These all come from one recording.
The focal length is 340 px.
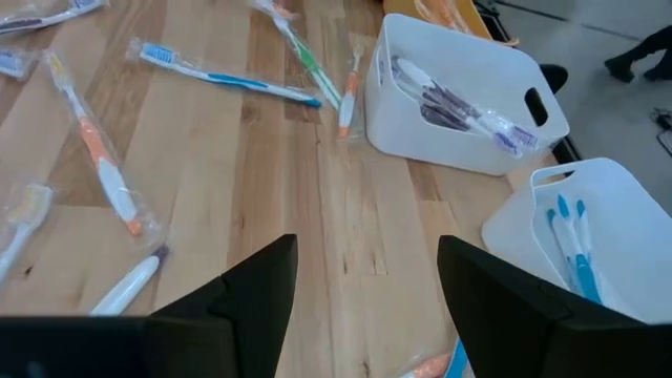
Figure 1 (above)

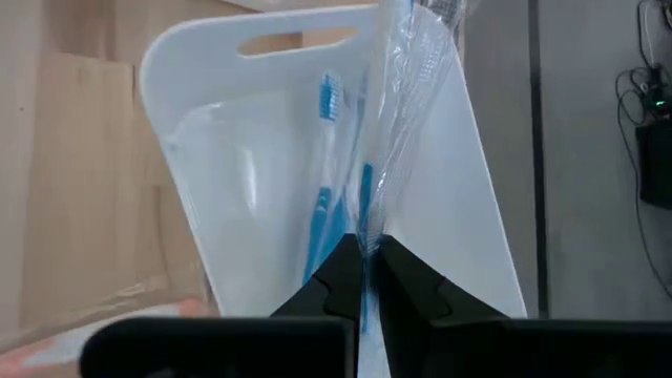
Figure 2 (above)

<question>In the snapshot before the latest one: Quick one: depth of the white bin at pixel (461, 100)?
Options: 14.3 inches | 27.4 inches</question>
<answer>14.3 inches</answer>
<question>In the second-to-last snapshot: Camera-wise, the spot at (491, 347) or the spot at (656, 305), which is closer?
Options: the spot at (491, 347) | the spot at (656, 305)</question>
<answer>the spot at (491, 347)</answer>
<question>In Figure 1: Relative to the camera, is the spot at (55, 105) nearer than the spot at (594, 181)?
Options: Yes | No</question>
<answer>Yes</answer>
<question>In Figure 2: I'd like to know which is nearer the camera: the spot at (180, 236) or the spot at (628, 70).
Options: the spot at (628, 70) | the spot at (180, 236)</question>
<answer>the spot at (180, 236)</answer>
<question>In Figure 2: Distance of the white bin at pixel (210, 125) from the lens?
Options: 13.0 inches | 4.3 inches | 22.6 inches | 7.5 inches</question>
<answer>7.5 inches</answer>
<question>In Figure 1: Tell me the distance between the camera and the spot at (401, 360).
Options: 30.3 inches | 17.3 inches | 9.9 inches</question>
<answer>9.9 inches</answer>
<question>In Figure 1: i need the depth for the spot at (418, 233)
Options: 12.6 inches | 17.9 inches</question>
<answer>12.6 inches</answer>
